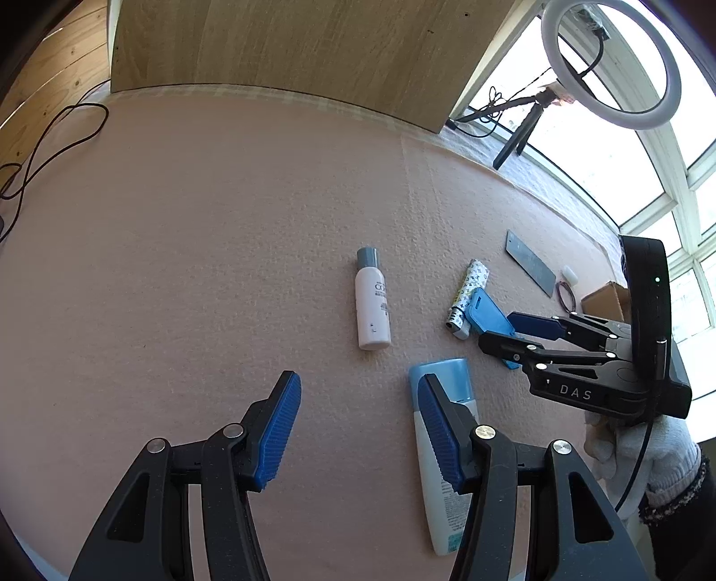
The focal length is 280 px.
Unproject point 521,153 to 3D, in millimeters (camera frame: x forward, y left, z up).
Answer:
(461, -356, 336)

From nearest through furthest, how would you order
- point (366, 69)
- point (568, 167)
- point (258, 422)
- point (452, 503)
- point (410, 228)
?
point (258, 422) → point (452, 503) → point (410, 228) → point (366, 69) → point (568, 167)

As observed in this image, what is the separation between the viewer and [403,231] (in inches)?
9.25

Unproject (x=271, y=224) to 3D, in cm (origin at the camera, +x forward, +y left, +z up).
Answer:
(19.3, 6.6, 6.1)

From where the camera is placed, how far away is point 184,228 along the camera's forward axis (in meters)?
0.168

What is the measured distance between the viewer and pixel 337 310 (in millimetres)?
184

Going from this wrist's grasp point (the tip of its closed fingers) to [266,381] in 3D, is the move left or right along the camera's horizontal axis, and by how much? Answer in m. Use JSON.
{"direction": "left", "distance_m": 0.054}

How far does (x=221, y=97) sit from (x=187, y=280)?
0.885ft

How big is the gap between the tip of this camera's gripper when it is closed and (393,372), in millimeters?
56

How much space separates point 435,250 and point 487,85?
40.4 cm

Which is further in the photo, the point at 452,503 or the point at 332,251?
the point at 332,251

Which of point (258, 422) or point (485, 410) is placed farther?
point (485, 410)

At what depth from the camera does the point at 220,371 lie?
0.144m

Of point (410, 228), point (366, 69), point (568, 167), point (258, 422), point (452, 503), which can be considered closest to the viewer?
point (258, 422)

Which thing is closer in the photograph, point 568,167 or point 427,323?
point 427,323

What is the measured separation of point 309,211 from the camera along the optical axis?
210 millimetres

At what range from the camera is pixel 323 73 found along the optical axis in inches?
10.60

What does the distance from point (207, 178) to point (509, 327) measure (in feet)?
0.974

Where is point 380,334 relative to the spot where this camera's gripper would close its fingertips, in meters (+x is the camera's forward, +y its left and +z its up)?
(0.036, -0.013, 0.017)

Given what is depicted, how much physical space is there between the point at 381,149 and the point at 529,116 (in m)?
0.298

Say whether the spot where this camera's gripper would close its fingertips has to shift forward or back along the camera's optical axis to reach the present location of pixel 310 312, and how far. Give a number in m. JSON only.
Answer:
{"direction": "forward", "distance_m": 0.047}

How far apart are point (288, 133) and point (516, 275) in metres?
0.293

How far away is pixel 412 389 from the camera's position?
168mm

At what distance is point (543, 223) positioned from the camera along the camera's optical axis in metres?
0.363

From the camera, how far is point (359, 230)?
218 mm

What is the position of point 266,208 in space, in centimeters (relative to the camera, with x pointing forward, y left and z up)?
(19.7, 7.3, 7.6)

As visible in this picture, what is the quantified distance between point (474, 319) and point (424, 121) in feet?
1.033
